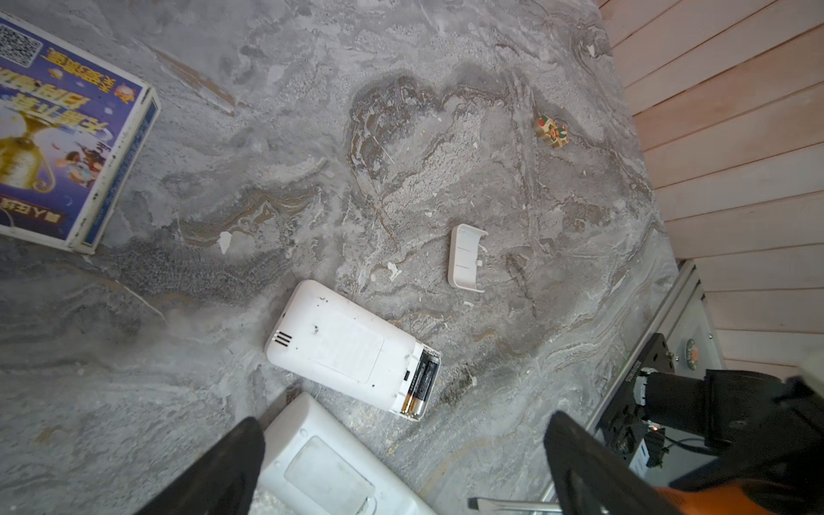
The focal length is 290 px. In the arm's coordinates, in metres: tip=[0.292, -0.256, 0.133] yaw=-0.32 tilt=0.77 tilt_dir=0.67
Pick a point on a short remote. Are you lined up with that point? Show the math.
Short remote: at (339, 343)
Going straight down, the gripper lands at: (323, 376)
Offset right in the picture ~ 0.010 m
Offset up in the picture ~ 0.018 m
Picture right, in the arm's axes = (cos(yaw), sin(yaw)) = (cos(-0.32), sin(-0.32)) = (0.949, -0.315)
Picture up, in the arm's axes = (-sin(yaw), cos(yaw)) = (0.315, 0.949)
Move = offset right * picture right + offset up * picture up = 0.010 * (0.949, -0.315) + 0.018 * (0.315, 0.949) = (0.015, 0.014) m
Target = tip + move = (0.292, -0.256) + (0.015, 0.014) = (0.307, -0.242) m
Length of the move = sqrt(0.015**2 + 0.014**2) = 0.021 m
Lined up (within 0.02 m)? 0.021 >= 0.02, so no
